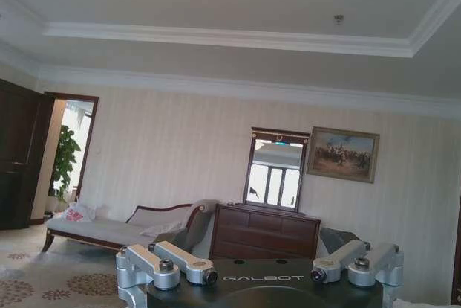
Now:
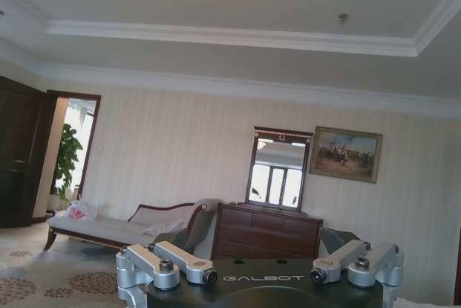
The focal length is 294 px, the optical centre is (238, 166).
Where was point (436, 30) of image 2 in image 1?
[431, 30]
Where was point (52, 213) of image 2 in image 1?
[50, 215]
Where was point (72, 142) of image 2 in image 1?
[70, 143]
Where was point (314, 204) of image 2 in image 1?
[312, 205]
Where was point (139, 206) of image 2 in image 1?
[138, 207]
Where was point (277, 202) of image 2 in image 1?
[275, 203]
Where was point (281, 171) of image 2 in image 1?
[280, 171]
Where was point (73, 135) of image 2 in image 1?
[71, 137]
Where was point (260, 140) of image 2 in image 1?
[257, 140]
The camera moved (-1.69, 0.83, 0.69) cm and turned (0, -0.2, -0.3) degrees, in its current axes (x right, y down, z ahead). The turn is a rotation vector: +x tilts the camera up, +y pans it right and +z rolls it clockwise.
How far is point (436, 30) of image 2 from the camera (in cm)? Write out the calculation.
Match in image 1: (431, 30)
Lens distortion: small
Corrected for the turn = (431, 30) rotated by (0, 0.2, 0.3) degrees = (433, 31)
Parallax in x = 433 - 436 = -3 px, too small to triangulate
Depth by eye ~ 227.0 cm
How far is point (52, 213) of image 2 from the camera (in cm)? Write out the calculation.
Match in image 1: (50, 215)
Lens distortion: small
Corrected for the turn = (50, 215) rotated by (0, 0.2, 0.3) degrees = (51, 214)
Parallax in x = 51 - 52 = -1 px, too small to triangulate
Depth by eye ~ 476.8 cm
